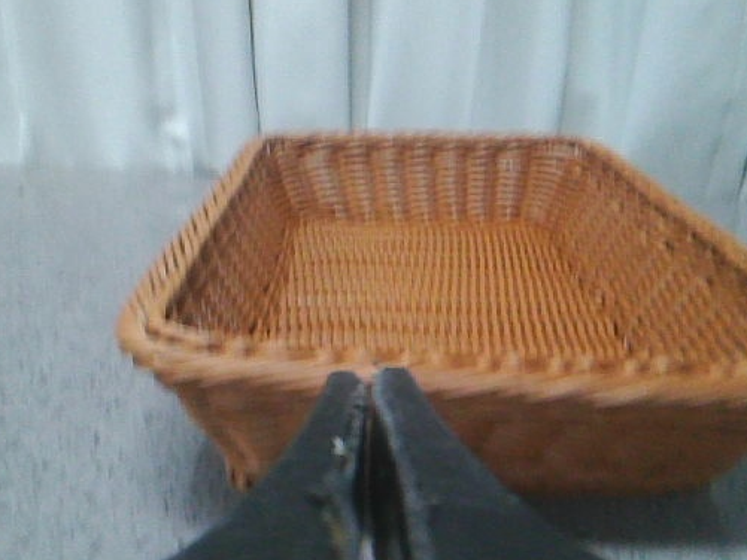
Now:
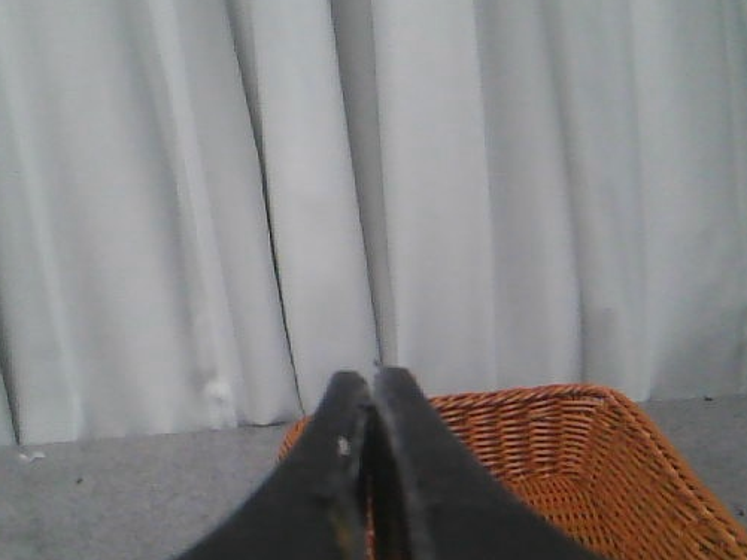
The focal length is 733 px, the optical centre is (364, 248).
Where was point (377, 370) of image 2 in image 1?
[346, 128]
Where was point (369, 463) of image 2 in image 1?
on the gripper
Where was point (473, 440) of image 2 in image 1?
[438, 183]
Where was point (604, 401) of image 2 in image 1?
[579, 150]
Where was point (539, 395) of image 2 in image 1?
[513, 142]
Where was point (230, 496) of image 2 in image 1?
[181, 218]
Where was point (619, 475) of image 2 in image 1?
[584, 213]
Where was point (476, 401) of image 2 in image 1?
[446, 141]
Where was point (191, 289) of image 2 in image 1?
[154, 12]
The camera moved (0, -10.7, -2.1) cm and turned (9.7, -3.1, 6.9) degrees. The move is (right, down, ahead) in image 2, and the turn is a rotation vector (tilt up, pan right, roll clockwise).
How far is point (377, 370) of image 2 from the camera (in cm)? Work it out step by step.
In image 1: (346, 128)
Lens distortion: small
Without the rotation = (346, 128) rotated by (-9.7, 3.1, -6.9) degrees = (379, 254)
Disparity in y = 254 - 370 = -116 px
Pixels from centre = 254 - 248 = 6 px
Depth = (focal length * move down - pixels from centre * move ahead) / disparity = (733 * (-10.7) - 6 * (-2.1)) / (-116) = (-7843.1 - (-12.6)) / (-116) = -7830.5 / (-116) = 67.5 cm
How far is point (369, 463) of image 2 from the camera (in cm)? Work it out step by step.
In image 1: it moves with the camera, so can't triangulate
Estimated depth ~ 8.9 cm
